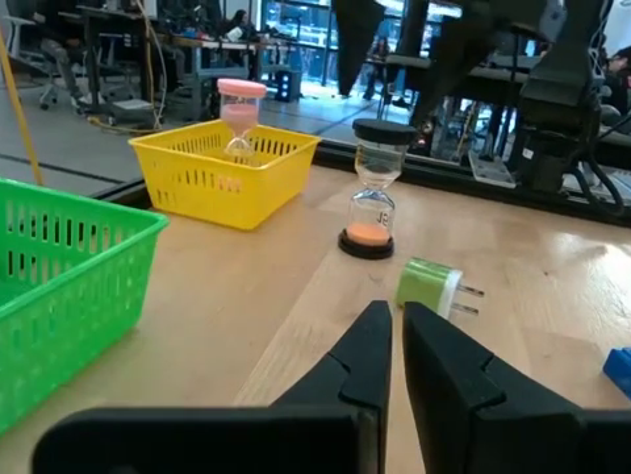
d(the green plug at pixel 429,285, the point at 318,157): 34.1 centimetres
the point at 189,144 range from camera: 40.3 centimetres
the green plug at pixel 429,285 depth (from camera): 24.8 centimetres
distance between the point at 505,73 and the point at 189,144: 68.9 centimetres
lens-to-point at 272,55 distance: 448.8 centimetres
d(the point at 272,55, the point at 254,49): 22.9 centimetres
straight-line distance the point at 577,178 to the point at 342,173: 29.0 centimetres
